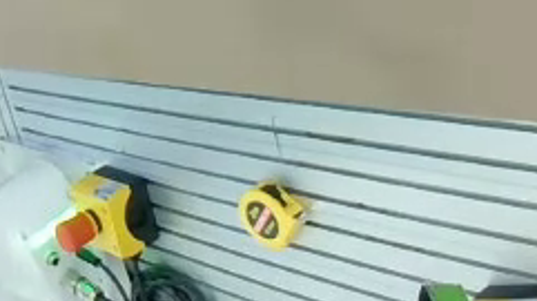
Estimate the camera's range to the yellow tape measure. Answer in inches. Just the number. 27.9
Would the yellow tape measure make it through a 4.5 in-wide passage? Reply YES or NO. YES
